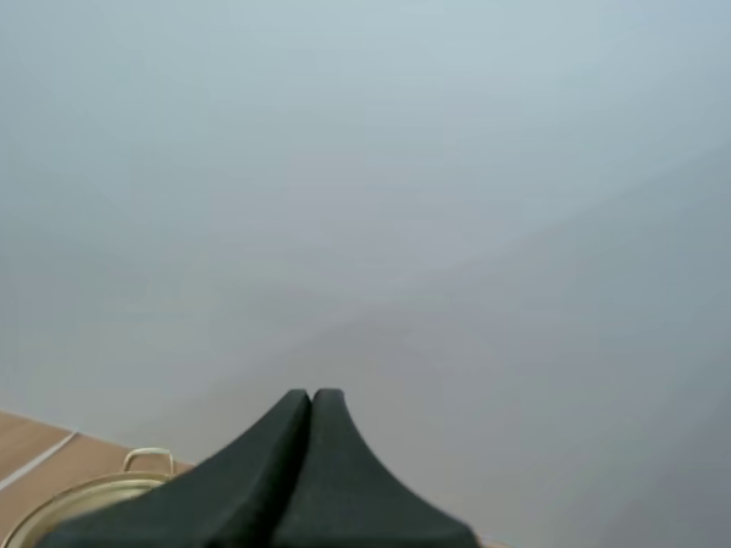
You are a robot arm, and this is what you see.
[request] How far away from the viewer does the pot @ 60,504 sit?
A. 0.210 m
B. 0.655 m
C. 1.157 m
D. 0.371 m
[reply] D.
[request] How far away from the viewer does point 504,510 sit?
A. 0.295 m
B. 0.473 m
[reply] B.
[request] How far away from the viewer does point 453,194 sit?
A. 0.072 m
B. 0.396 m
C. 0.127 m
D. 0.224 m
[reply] B.
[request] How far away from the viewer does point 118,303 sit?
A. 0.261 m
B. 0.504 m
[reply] B.
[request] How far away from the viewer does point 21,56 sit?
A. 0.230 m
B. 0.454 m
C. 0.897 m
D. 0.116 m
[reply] B.
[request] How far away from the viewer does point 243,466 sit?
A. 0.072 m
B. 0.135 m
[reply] A.
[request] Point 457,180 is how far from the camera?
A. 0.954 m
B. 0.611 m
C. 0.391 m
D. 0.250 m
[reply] C.
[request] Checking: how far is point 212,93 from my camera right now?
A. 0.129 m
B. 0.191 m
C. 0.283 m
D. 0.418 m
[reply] D.
